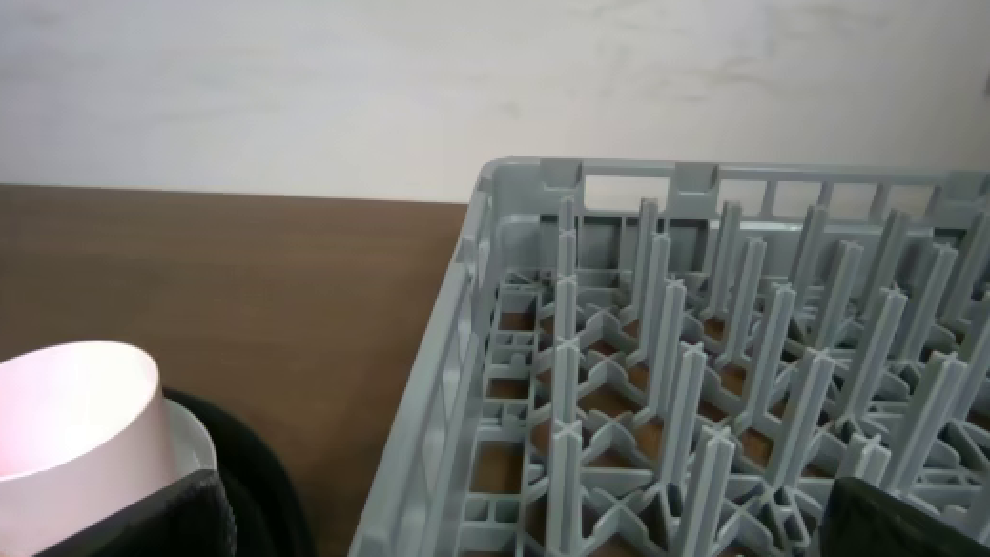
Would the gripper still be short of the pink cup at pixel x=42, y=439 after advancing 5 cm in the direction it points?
yes
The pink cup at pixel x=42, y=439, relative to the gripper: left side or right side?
left
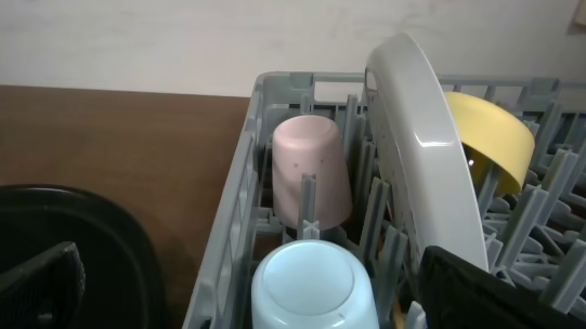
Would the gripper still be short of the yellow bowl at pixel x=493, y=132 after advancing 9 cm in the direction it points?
yes
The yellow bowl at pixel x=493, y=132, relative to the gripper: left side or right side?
right
